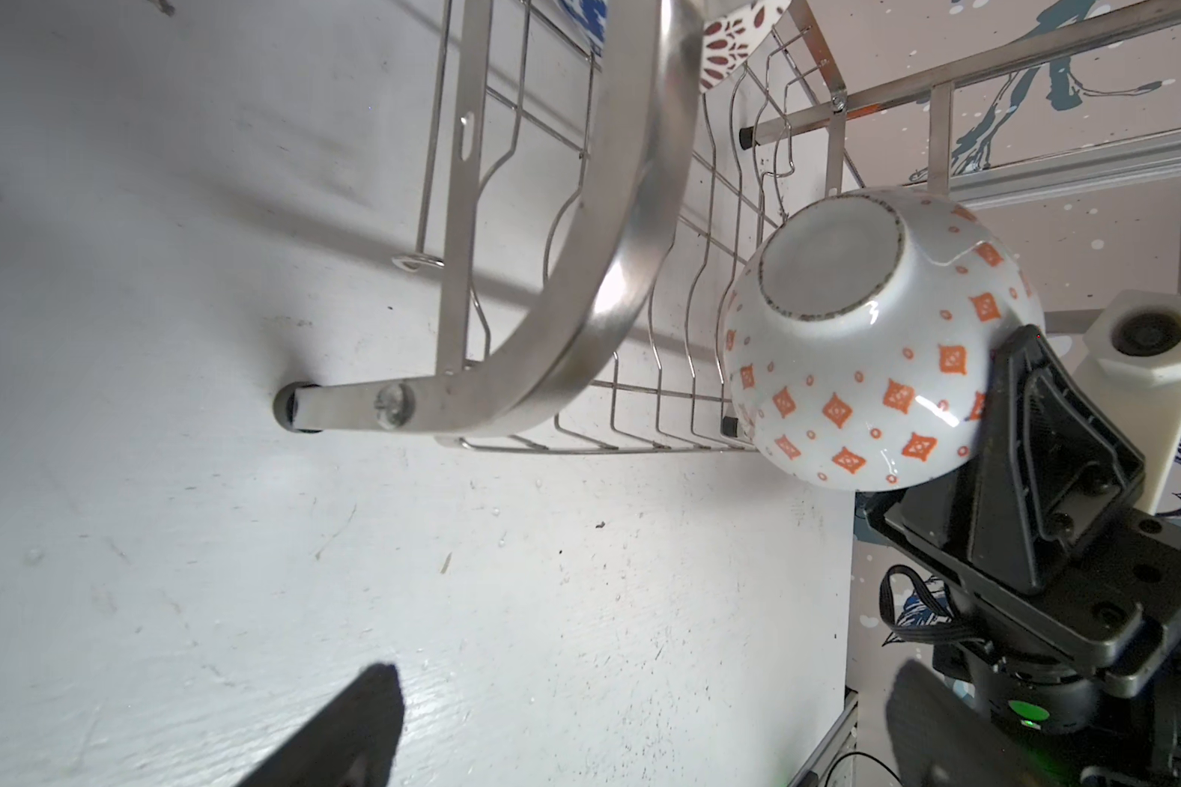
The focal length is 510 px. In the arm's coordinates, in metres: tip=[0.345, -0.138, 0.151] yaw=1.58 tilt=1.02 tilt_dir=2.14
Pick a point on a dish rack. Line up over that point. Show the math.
Dish rack: pixel (647, 177)
Where the gripper would land: (313, 556)
Gap right in the image ≈ -0.014 m (as if seen from straight overhead; perspective puts the point's pixel right of the landing spot)
Gap up in the image ≈ 0.081 m
Image right, in the arm's axes = (cos(yaw), sin(yaw)) = (cos(1.58), sin(1.58)) = (-0.009, 1.000)
Image up, in the arm's axes = (-sin(yaw), cos(yaw)) = (-1.000, -0.009)
Move = gap right * image right + gap up * image up = -0.014 * (-0.009, 1.000) + 0.081 * (-1.000, -0.009) = (-0.081, -0.015) m
Target = tip + move = (0.345, -0.138) + (-0.081, -0.015) = (0.264, -0.153) m
Length of the move = sqrt((-0.081)^2 + (-0.015)^2) = 0.082 m
Lined up to begin with (within 0.02 m)? 0.082 >= 0.02, so no
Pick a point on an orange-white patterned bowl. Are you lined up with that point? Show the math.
Orange-white patterned bowl: pixel (877, 299)
Where the gripper would land: (313, 556)
Gap right in the image ≈ 0.092 m
Gap up in the image ≈ 0.078 m
Image right, in the arm's axes = (cos(yaw), sin(yaw)) = (cos(1.58), sin(1.58)) = (-0.009, 1.000)
Image up, in the arm's axes = (-sin(yaw), cos(yaw)) = (-1.000, -0.009)
Move = gap right * image right + gap up * image up = 0.092 * (-0.009, 1.000) + 0.078 * (-1.000, -0.009) = (-0.079, 0.091) m
Target = tip + move = (0.345, -0.138) + (-0.079, 0.091) = (0.266, -0.047) m
Length of the move = sqrt((-0.079)^2 + 0.091^2) = 0.121 m
Lined up (within 0.02 m)? 0.121 >= 0.02, so no
